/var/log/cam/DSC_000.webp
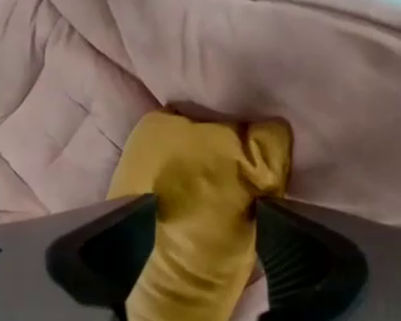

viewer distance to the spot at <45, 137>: 335 mm
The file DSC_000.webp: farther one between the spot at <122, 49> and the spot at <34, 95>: the spot at <34, 95>
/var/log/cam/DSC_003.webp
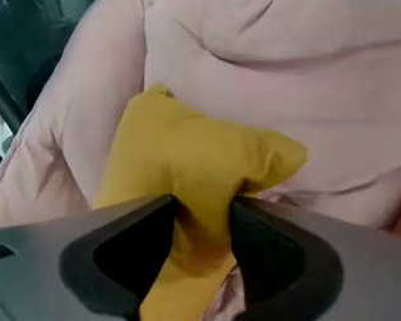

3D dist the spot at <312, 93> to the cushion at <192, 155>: 100 mm
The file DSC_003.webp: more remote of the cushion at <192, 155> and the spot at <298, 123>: the spot at <298, 123>
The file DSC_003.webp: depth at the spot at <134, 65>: 248 mm
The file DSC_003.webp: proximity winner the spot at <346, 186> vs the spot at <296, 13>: the spot at <296, 13>
